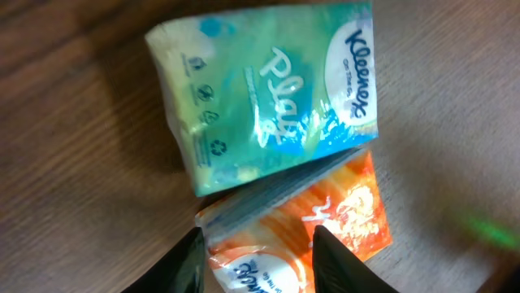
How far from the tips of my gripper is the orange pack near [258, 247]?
0.2 centimeters
